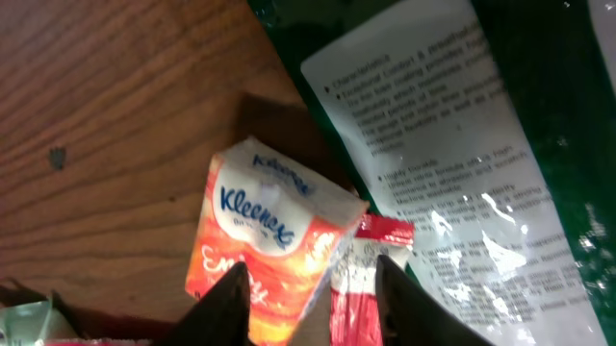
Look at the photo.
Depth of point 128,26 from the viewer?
119 millimetres.
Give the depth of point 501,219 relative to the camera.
97 millimetres.
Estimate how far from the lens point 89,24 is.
123 millimetres.
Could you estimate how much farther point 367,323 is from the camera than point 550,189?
44 millimetres.
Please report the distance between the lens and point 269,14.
101 millimetres.
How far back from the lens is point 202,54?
116 millimetres.
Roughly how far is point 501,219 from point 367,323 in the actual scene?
70 millimetres.
